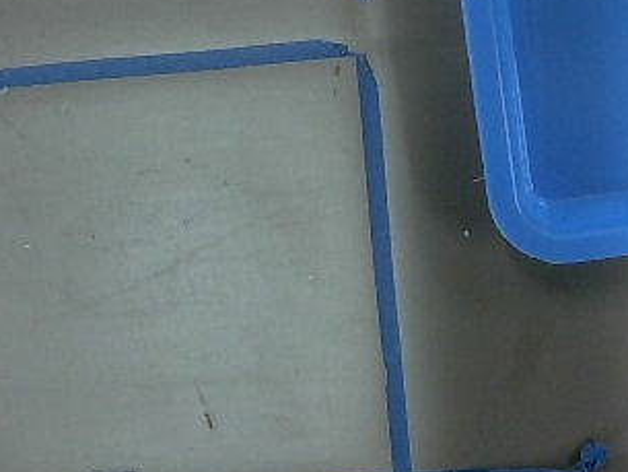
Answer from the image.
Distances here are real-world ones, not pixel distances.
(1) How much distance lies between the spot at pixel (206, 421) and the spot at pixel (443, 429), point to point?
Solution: 13.0 centimetres
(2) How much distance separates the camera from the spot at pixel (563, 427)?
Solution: 52.6 centimetres
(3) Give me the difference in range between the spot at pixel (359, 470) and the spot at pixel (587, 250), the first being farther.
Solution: 7.6 centimetres
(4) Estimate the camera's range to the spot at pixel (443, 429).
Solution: 53.2 centimetres
